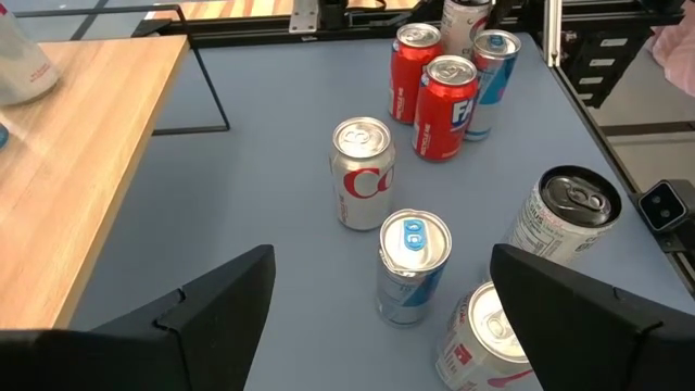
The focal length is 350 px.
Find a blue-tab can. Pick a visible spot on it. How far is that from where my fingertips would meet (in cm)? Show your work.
Where the fingertips would meet: at (383, 260), depth ~ 11.0 cm
Blue-tab can: at (413, 266), depth ~ 25.0 cm
Forward = object depth - fingertip depth = 25.0 - 11.0 = 14.0 cm
Right of the fingertips ~ 3.4 cm
Down from the fingertips ~ 2.9 cm
Distance = sqrt(forward**2 + right**2 + down**2) = sqrt(14.0**2 + 3.4**2 + 2.9**2) = 14.7 cm
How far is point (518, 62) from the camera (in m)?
0.603
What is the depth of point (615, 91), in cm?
187.4
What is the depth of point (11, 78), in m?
0.320
